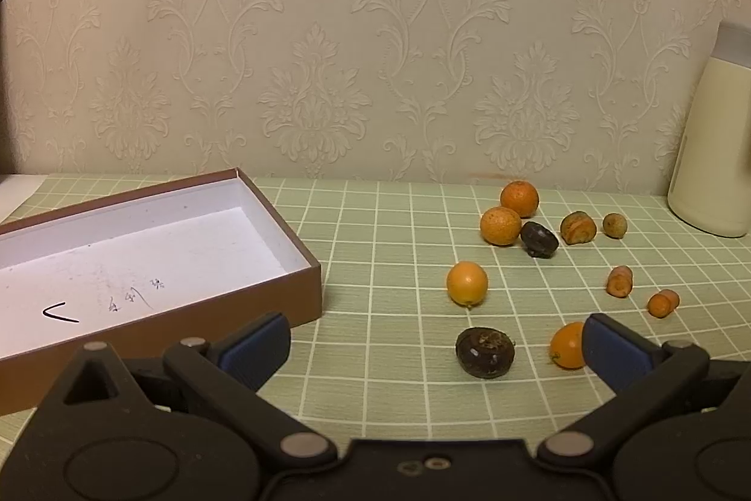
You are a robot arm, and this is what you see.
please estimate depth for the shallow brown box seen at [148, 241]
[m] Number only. 0.373
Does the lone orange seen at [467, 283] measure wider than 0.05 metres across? nope
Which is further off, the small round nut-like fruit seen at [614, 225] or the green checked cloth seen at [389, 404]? small round nut-like fruit
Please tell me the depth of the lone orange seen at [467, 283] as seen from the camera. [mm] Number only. 338
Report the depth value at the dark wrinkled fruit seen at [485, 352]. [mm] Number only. 275
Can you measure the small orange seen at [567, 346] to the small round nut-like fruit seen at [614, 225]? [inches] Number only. 8.7
